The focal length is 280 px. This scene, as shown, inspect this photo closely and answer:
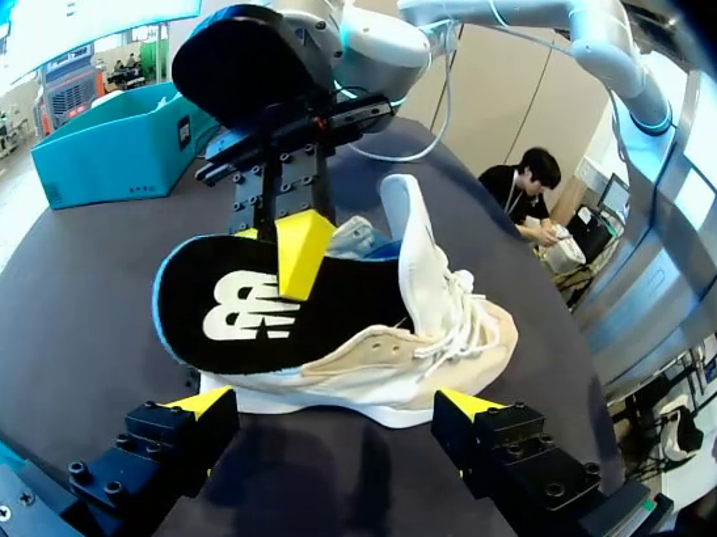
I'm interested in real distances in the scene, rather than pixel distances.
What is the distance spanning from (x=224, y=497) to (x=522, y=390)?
302 millimetres

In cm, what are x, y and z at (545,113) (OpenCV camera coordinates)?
(170.8, -141.6, 177.5)

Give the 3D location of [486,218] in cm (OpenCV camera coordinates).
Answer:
(24.9, -10.0, 49.2)

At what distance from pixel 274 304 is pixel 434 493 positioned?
0.196 m

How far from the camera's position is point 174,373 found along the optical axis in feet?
0.604

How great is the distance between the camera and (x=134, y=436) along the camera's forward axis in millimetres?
51

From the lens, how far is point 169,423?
58 millimetres

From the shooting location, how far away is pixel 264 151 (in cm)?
15.0

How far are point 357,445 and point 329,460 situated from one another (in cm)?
2.5

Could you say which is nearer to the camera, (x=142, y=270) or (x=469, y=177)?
(x=142, y=270)

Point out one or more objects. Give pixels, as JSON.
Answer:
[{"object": "insole", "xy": [268, 309]}]

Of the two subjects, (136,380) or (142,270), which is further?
(142,270)

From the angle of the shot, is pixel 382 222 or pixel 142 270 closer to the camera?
pixel 142 270

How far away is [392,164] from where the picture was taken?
561 millimetres

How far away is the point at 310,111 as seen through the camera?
13.8cm

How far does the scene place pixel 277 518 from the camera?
129 millimetres

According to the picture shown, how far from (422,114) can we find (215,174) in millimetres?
2162

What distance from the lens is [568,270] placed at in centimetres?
186.4
